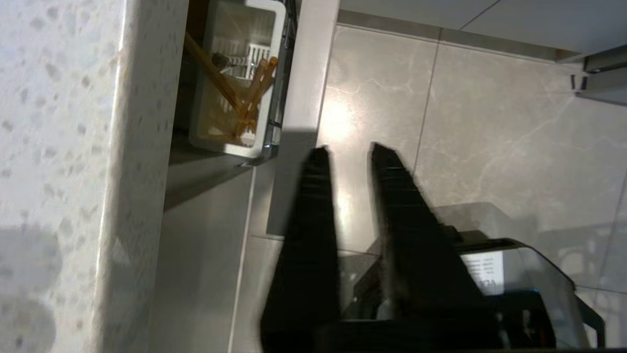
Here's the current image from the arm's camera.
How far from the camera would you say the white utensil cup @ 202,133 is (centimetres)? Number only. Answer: 37.3
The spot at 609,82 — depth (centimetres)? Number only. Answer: 79.2
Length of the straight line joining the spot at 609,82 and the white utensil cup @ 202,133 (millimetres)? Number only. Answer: 937
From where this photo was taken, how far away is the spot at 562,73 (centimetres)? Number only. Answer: 89.6
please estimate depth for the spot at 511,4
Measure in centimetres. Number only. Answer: 63.3
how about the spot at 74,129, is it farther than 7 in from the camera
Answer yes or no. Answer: no
